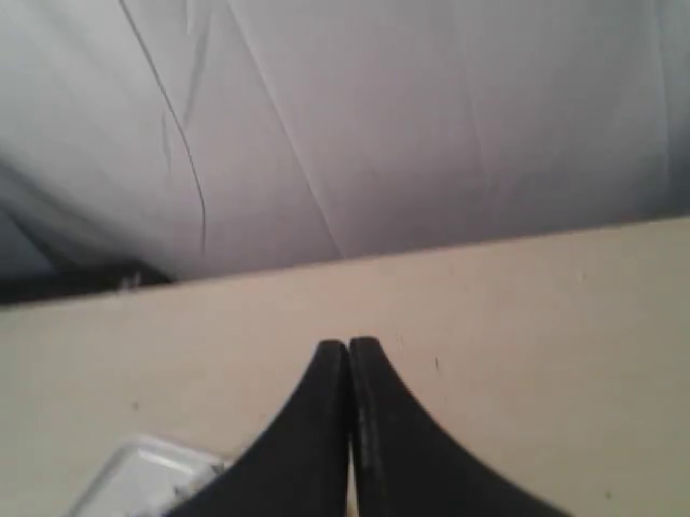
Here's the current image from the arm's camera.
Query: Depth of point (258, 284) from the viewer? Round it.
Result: Roughly 0.74 metres
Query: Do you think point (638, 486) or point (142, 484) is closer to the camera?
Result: Point (638, 486)
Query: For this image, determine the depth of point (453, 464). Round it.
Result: Roughly 0.07 metres
